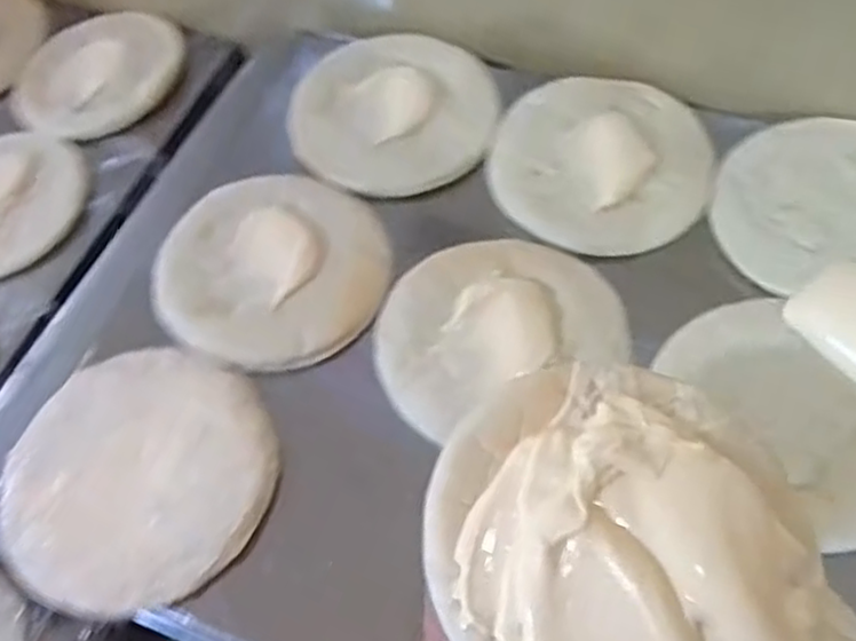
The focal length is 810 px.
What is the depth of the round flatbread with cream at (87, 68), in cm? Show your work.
Edge pixels: (14, 115), (185, 39)
True span ≈ 22.7 cm
Apparent span = √((185 - 14)² + (115 - 39)²) = 187 px
Distance from the camera = focal length × true span / apparent span = 810 × 22.7 / 187 = 98.3 cm
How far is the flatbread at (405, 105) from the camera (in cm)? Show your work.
Edge pixels: (287, 113), (500, 113)
True span ≈ 21.0 cm
Apparent span = 500 - 287 = 213 px
Distance from the camera = focal length × true span / apparent span = 810 × 21.0 / 213 = 79.9 cm
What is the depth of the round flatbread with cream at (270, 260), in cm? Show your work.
Edge pixels: (152, 272), (392, 272)
True span ≈ 20.9 cm
Apparent span = 392 - 152 = 240 px
Distance from the camera = focal length × true span / apparent span = 810 × 20.9 / 240 = 70.5 cm
